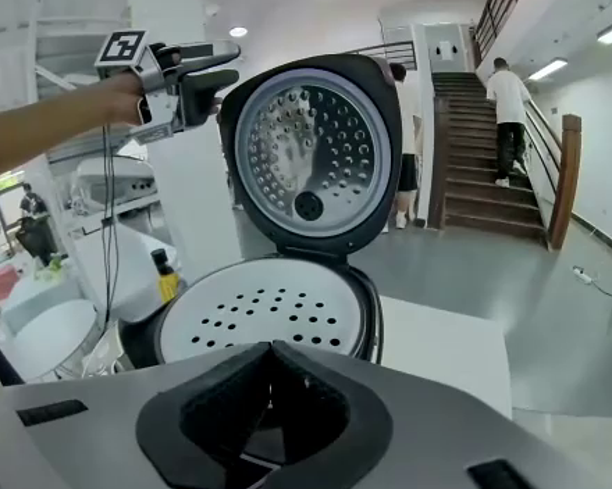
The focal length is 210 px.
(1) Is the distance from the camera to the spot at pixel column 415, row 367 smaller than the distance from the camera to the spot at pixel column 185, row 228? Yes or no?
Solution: Yes
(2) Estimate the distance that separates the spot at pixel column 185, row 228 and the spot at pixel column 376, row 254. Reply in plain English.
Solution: I get 1534 mm.
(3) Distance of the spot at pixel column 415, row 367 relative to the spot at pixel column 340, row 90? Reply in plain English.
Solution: Best guess: 446 mm.
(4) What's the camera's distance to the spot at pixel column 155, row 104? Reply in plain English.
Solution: I'd say 192 mm.
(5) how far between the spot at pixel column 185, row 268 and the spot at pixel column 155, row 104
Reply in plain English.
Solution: Around 894 mm.
